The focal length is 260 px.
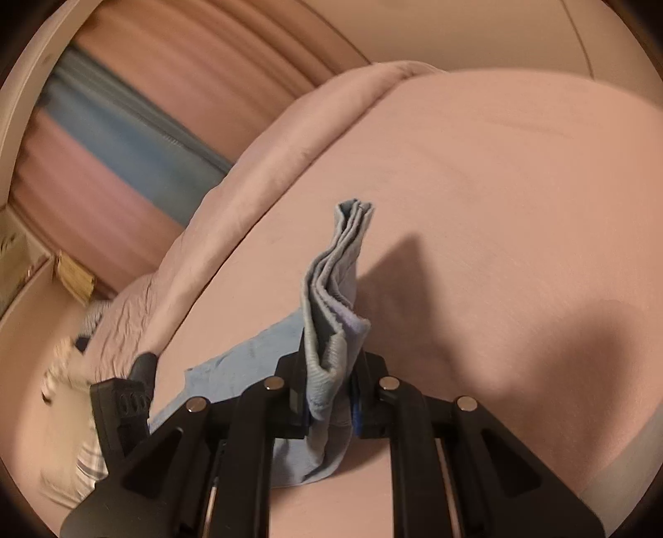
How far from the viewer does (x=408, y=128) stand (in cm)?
32.7

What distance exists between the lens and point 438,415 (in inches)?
2.63

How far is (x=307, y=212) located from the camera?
0.42 metres

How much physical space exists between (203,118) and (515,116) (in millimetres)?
1331

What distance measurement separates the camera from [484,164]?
187 millimetres

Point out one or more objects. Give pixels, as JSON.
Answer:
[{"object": "pants", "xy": [331, 289]}]

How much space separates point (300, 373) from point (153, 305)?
1.25 m

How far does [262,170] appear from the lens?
0.56 metres

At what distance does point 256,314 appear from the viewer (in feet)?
1.16

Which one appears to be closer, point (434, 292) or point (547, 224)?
point (547, 224)

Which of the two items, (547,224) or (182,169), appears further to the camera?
(182,169)

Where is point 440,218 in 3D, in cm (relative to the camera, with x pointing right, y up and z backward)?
(9.6, 4.7, -20.5)

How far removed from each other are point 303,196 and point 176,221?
3.946ft

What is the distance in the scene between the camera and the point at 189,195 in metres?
1.22

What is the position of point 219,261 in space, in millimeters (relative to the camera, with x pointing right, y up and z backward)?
(-287, 26, -606)

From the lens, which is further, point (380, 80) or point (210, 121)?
point (210, 121)

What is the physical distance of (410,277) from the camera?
7.75 inches

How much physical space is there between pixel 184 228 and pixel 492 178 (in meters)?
1.55
